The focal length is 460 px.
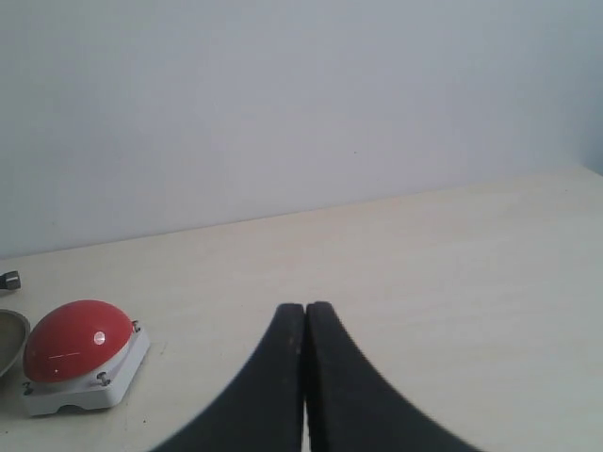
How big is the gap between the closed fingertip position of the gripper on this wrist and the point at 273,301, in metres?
0.39

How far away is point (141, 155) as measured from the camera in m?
0.66

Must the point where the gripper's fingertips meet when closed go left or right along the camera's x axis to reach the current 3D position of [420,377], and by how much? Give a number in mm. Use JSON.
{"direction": "right", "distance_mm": 96}

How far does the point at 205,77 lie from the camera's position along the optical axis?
2.033ft

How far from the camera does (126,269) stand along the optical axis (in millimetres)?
613

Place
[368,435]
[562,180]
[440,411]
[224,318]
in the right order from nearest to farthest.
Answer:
[368,435], [440,411], [224,318], [562,180]

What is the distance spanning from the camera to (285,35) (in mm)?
596

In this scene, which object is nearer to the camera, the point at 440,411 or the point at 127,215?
the point at 440,411

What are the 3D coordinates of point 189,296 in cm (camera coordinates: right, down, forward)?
(-12.6, 10.0, 53.3)

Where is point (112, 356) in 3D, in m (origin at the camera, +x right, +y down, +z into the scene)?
(-0.158, 0.125, 0.396)

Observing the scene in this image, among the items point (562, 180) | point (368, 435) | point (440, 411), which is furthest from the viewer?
point (562, 180)

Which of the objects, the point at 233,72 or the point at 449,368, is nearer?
the point at 449,368

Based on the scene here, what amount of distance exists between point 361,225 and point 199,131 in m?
0.26

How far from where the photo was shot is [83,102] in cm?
62.8

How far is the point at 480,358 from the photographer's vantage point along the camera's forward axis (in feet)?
1.27

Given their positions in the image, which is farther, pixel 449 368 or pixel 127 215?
pixel 127 215

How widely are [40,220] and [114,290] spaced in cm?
22.0

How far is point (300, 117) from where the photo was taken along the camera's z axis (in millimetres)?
642

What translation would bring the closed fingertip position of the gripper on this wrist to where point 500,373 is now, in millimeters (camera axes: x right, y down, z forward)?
(157, 97, 251)

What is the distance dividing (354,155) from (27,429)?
1.607ft

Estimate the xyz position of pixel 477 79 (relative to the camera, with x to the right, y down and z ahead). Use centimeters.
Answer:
(23.8, -17.4, 63.0)

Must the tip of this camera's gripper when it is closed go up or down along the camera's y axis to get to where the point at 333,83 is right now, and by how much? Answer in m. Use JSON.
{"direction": "up", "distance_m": 0.202}

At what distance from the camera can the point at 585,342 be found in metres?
0.39

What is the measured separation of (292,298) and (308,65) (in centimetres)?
30.7

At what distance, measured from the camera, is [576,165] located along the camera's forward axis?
27.48 inches

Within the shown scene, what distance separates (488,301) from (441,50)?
1.106 ft

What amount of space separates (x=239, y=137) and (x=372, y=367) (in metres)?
0.59
